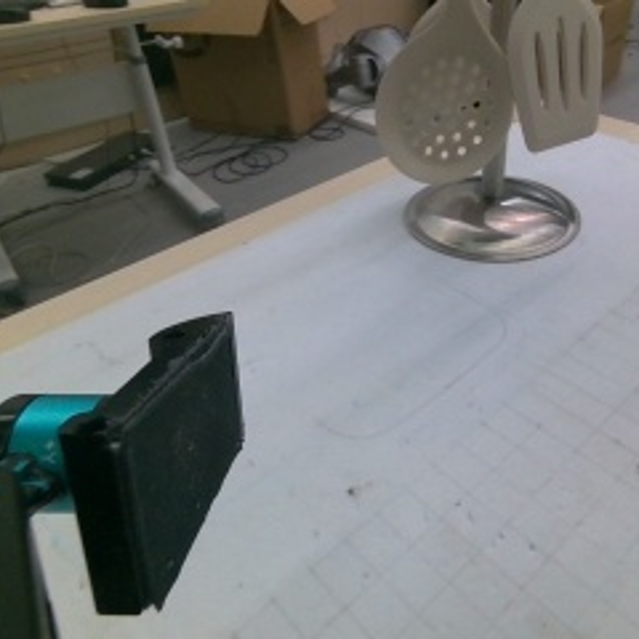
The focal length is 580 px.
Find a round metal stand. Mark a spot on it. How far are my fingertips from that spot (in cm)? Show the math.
Where the fingertips would meet: pixel (451, 356), depth ≈ 11.4 cm
Round metal stand: pixel (512, 227), depth ≈ 46.7 cm
Ahead = object depth - fingertip depth = 46.7 - 11.4 = 35.3 cm
Right of the fingertips ≈ 7.9 cm
Down from the fingertips ≈ -8.1 cm
Total distance = √(ahead² + right² + down²) = √(35.3² + 7.9² + (-8.1)²) = 37.1 cm
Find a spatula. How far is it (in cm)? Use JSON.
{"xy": [557, 27], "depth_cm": 35.7}
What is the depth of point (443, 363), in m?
0.355
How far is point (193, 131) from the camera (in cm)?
238.9
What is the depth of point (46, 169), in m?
2.158
